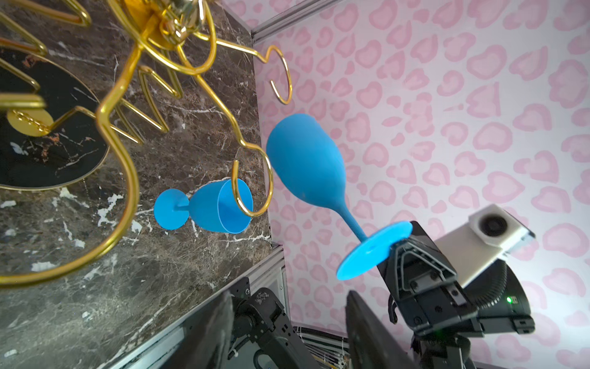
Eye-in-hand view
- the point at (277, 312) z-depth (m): 0.437
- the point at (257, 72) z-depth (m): 0.784
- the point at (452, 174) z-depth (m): 0.544
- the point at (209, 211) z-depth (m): 0.310
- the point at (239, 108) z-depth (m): 0.617
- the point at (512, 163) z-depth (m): 0.490
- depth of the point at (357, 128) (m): 0.644
